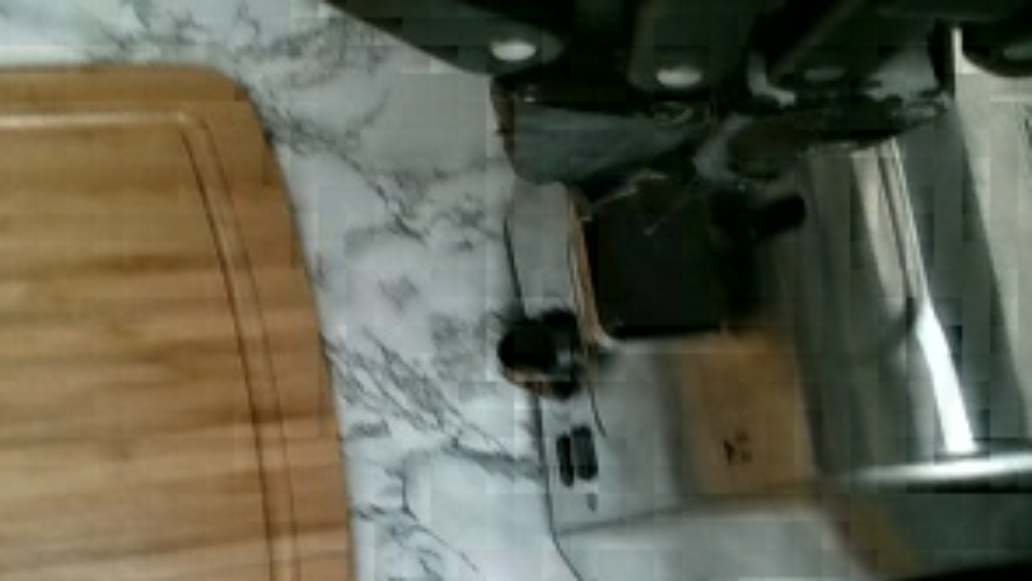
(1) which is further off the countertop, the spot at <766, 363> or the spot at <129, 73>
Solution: spot at <766, 363>
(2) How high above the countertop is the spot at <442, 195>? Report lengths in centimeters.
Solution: 0.0
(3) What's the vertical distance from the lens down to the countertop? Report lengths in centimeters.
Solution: 35.3
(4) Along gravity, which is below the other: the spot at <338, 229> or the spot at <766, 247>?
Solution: spot at <338, 229>
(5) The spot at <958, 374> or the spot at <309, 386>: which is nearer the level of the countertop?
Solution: spot at <309, 386>
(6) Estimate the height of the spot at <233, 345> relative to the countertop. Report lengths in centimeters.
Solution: 1.8
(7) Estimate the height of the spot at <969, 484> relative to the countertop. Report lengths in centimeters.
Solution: 17.5
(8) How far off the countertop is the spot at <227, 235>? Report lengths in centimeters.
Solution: 1.8
